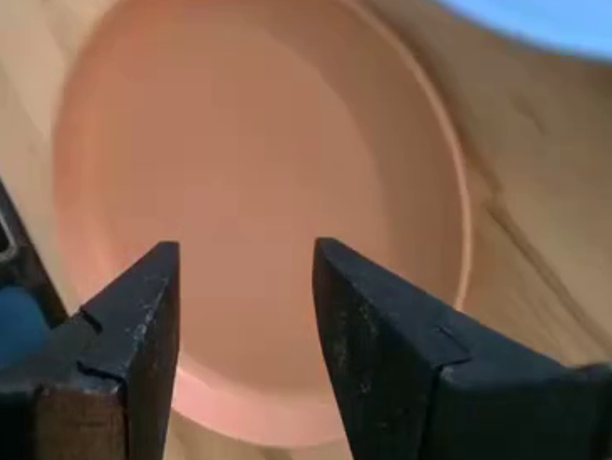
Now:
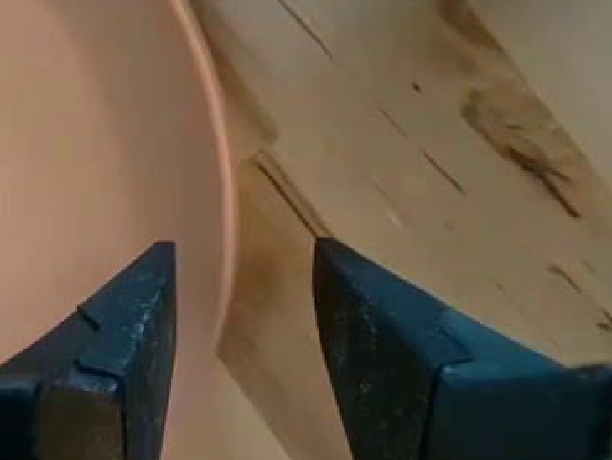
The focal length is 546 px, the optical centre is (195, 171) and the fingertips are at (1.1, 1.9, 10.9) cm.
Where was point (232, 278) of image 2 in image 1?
[464, 290]
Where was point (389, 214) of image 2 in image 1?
[595, 254]
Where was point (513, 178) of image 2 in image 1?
out of view
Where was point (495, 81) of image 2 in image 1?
out of view
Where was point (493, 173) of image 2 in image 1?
out of view
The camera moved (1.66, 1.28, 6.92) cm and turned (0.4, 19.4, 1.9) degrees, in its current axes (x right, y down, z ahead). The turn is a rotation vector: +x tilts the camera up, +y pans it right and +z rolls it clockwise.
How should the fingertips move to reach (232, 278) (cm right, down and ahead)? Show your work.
Same point in image 1: (464, 290)
Lens distortion: small
Corrected for the turn = (464, 290) rotated by (-0.4, -19.4, -1.9) degrees = (264, 277)
Shift in x = 264 - 232 = 32 px
Pixels from centre = 264 - 195 = 69 px
Depth = (focal length · move right - pixels from centre · move ahead) / shift = (546 · 1.66 - 69 · 6.92) / 32 = (906.36 - 477.48) / 32 = 428.88 / 32 = 13.4 cm
Right of the camera = (x - centre x) · depth / focal length = (232 - 195) · 13.4 / 546 = 0.9 cm
Down from the camera = (y - centre y) · depth / focal length = (278 - 171) · 13.4 / 546 = 2.6 cm
From the fingertips = (right, down, depth) - fingertips = (0.9, 2.6, 13.4) - (1.1, 1.9, 10.9) = (-0.2, 0.7, 2.5) cm
Would closing now pinch that exact spot? no
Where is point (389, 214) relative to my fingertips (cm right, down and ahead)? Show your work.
Same point in image 1: (595, 254)
Lens distortion: small, but the point shifts too little to triangulate reliably
Depth by eye ≈ 11.5 cm
Right of the camera = (x - centre x) · depth / focal length = (389 - 195) · 11.5 / 546 = 4.1 cm
Down from the camera = (y - centre y) · depth / focal length = (214 - 171) · 11.5 / 546 = 0.9 cm
From the fingertips = (right, down, depth) - fingertips = (4.1, 0.9, 11.5) - (1.1, 1.9, 10.9) = (3.0, -1.0, 0.6) cm
Would closing now pinch that exact spot? maybe
